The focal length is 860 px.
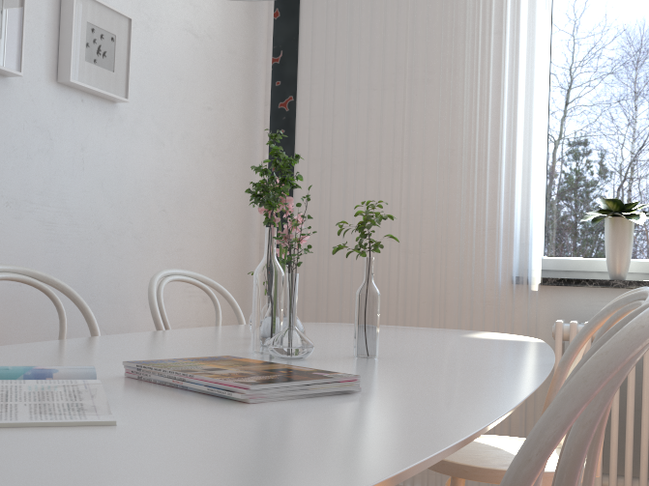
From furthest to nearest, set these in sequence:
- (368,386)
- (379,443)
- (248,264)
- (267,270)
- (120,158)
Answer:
(248,264) → (120,158) → (267,270) → (368,386) → (379,443)

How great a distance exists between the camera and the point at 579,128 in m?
3.62

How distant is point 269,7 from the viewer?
3.83 metres

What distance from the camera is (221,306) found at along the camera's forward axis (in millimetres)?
3457

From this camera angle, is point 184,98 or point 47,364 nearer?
point 47,364

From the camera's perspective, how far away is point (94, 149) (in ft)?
8.53

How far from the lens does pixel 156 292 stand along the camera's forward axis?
226cm

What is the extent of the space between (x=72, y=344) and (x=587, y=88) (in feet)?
8.81

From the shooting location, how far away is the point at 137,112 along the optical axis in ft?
9.29

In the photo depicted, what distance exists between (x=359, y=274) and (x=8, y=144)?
171cm

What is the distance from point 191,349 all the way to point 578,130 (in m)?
2.49

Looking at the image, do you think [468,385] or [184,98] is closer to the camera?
[468,385]

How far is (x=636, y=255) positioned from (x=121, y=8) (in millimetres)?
2217

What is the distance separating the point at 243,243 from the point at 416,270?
2.42 ft

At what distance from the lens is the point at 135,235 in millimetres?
2833

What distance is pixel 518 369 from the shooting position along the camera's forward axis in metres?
1.49

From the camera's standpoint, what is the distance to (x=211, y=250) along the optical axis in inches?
132

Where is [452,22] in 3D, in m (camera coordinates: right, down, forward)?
(0.51, -0.89, 3.50)

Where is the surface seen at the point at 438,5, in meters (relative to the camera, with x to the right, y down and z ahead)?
(0.46, -0.96, 3.51)

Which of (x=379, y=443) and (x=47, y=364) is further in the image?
(x=47, y=364)

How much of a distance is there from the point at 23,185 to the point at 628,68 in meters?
2.48

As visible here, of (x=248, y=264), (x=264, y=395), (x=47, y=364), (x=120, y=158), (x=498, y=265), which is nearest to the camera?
(x=264, y=395)

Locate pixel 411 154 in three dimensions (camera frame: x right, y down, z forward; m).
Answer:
(0.35, -0.36, 3.50)
